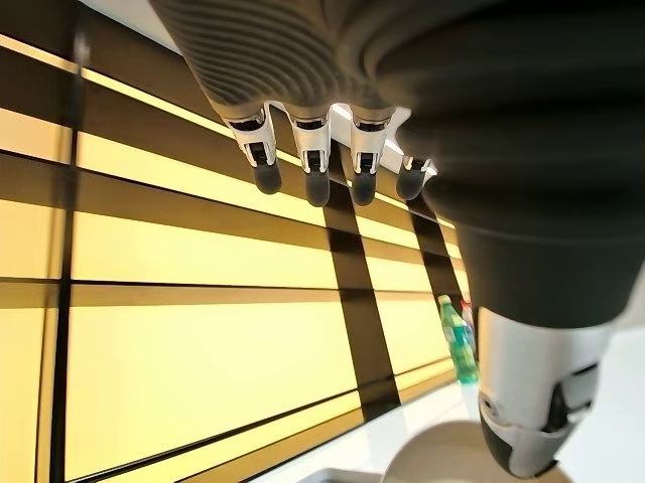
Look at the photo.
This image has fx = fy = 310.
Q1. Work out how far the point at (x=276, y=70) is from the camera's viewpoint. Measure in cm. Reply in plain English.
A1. The point at (x=276, y=70) sits 8.2 centimeters from the camera.

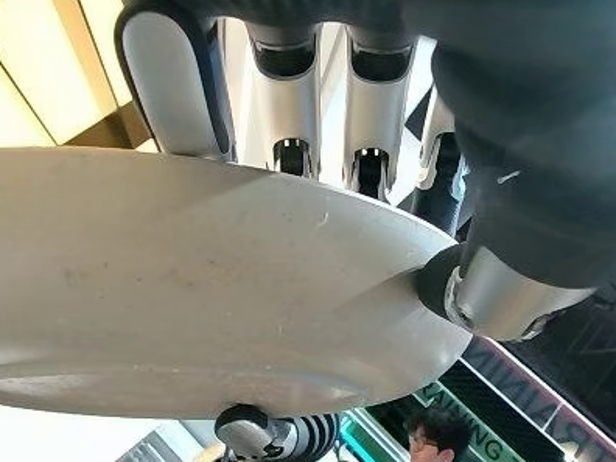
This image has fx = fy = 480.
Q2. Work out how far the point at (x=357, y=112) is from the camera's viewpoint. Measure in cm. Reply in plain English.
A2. The point at (x=357, y=112) sits 15.7 centimeters from the camera.

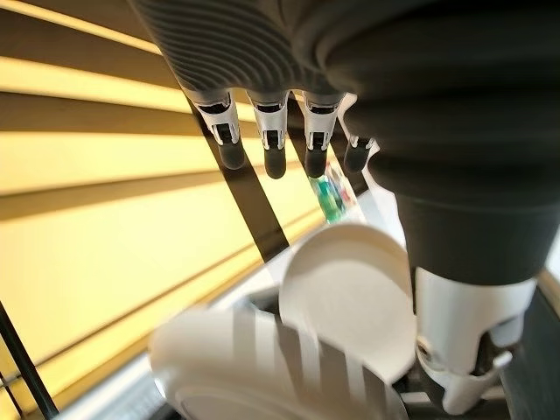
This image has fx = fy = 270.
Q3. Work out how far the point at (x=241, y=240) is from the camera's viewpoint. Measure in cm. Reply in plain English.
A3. The point at (x=241, y=240) sits 82.4 centimeters from the camera.

